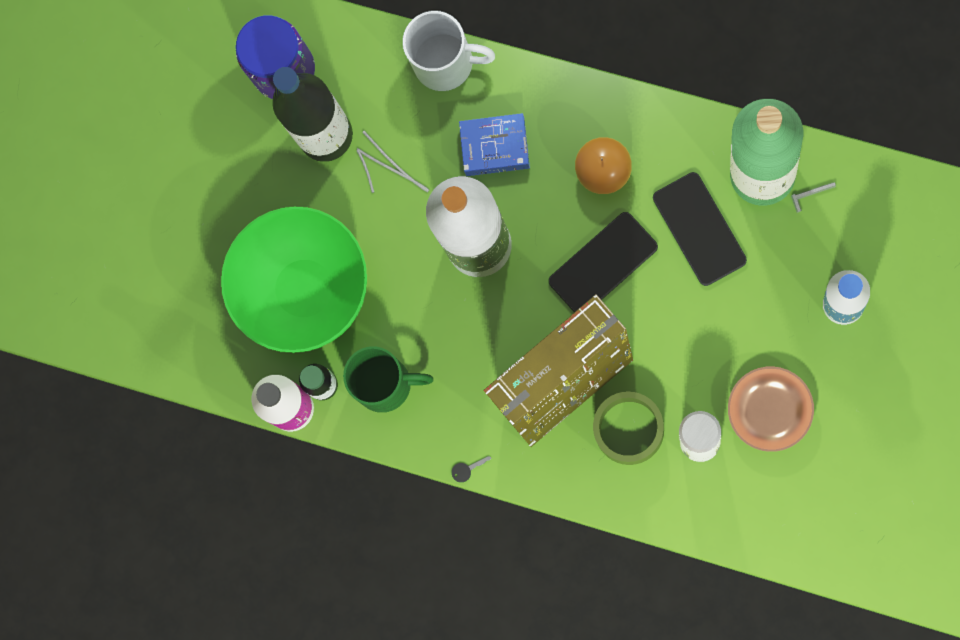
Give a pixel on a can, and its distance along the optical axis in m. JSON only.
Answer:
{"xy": [700, 436], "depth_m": 2.837}

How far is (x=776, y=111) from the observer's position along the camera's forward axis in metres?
2.710

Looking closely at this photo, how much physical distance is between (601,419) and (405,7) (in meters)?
1.206

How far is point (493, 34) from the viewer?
3898 mm

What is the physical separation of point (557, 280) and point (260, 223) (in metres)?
0.404

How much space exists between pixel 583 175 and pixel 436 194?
269 millimetres

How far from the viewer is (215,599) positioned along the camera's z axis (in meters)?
3.798

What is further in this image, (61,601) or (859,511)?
(61,601)

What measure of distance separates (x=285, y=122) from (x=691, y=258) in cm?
56.9

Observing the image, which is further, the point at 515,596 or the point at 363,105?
the point at 515,596

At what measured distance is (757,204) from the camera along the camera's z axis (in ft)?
9.861

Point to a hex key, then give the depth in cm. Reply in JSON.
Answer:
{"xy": [809, 193], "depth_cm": 299.9}

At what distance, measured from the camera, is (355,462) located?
149.99 inches

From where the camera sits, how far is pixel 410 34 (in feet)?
9.868

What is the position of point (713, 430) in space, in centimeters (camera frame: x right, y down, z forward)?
(29.4, 13.9, 283.7)

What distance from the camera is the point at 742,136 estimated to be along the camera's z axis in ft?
9.080

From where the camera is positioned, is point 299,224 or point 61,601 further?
point 61,601

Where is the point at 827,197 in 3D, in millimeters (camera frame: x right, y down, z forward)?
(463, -163, 3002)

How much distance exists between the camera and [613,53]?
3.872 meters
